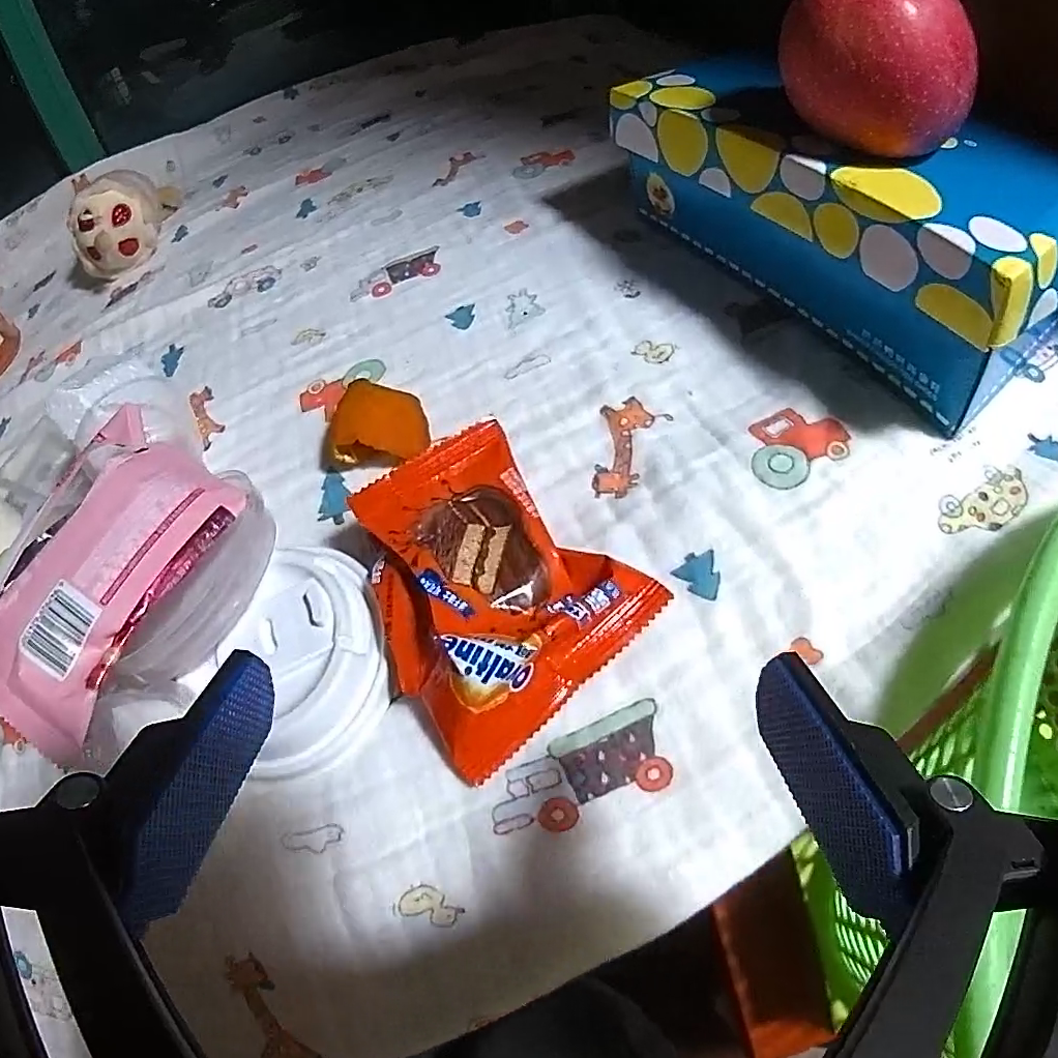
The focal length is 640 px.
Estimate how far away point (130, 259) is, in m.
0.44
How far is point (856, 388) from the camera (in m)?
0.24
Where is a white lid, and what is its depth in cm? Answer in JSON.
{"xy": [314, 643], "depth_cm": 20.4}
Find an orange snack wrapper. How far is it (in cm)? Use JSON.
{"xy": [500, 580], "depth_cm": 20.4}
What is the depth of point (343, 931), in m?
0.16
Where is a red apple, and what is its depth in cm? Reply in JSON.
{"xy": [876, 57], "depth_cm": 16.1}
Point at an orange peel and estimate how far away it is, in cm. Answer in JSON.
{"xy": [374, 423], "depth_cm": 26.3}
